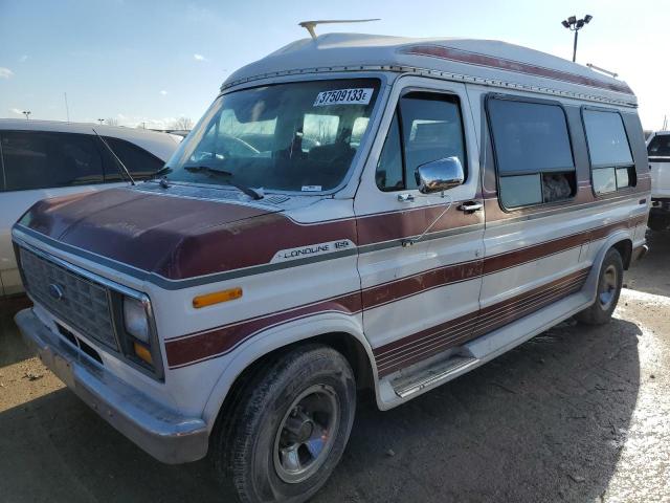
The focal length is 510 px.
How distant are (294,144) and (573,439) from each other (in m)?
2.69

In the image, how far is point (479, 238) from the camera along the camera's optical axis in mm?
3527

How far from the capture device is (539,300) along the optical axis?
442 centimetres

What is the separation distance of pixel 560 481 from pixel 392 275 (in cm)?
160

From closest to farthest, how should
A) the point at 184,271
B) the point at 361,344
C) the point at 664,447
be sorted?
1. the point at 184,271
2. the point at 361,344
3. the point at 664,447

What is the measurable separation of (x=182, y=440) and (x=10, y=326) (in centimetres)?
403

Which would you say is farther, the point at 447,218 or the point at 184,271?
the point at 447,218

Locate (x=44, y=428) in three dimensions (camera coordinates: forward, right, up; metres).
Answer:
(3.43, -1.94, -1.18)

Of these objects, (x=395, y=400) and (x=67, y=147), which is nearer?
(x=395, y=400)

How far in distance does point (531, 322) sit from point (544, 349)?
86cm

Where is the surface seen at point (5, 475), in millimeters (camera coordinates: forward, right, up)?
(2967, -1905, -1293)

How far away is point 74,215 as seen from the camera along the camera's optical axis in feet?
9.61

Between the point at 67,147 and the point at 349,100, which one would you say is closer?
the point at 349,100

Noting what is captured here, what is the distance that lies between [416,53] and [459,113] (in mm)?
554

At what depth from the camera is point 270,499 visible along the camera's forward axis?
2596 mm

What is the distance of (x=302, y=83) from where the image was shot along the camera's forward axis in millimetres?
3250

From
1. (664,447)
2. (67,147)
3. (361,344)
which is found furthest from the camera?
(67,147)

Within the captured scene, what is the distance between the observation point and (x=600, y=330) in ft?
18.1

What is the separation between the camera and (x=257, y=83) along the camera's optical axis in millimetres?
3512

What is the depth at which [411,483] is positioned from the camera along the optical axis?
299 centimetres

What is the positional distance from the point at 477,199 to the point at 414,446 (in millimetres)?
1694

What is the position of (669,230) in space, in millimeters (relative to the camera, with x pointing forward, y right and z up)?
(10375, 6767, 434)

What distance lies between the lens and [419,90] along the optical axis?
315 centimetres
